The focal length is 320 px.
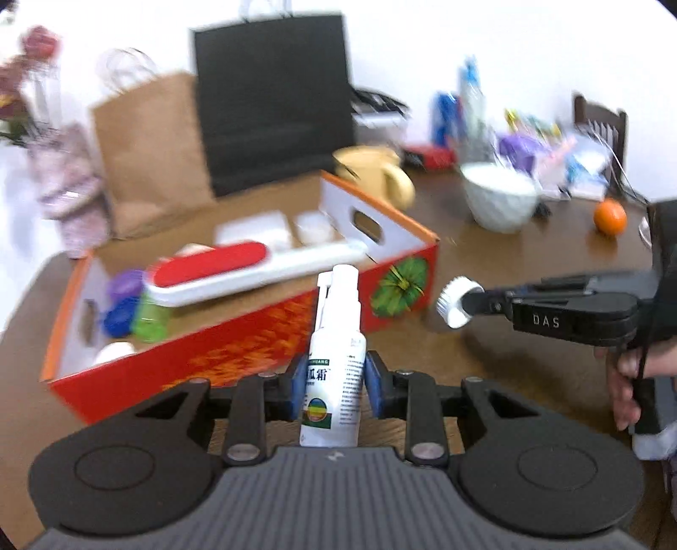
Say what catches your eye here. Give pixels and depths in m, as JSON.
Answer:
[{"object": "lint brush", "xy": [237, 271], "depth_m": 0.285}, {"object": "white spray bottle", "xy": [334, 360], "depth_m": 0.132}, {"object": "red cardboard box", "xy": [237, 356], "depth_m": 0.206}]

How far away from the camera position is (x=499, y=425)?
6.4 centimetres

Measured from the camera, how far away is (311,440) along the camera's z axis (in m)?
0.120

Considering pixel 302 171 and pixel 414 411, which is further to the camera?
pixel 302 171

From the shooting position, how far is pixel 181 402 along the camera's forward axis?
0.084m

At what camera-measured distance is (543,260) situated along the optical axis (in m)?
0.334

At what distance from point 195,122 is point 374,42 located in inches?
15.45

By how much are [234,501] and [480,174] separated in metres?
0.479

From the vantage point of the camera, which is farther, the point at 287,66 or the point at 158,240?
the point at 287,66

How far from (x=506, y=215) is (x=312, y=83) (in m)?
0.357

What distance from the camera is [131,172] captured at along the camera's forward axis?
1.470ft

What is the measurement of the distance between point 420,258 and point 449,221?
0.217 metres

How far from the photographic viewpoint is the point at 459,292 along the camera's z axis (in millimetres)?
229

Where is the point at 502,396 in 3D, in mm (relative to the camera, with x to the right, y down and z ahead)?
(50, 34, 82)

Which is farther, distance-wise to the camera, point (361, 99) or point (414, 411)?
point (361, 99)

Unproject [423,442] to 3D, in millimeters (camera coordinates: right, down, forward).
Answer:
(20, 36, 63)

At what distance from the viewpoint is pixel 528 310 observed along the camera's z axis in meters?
0.165

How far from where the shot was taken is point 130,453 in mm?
50
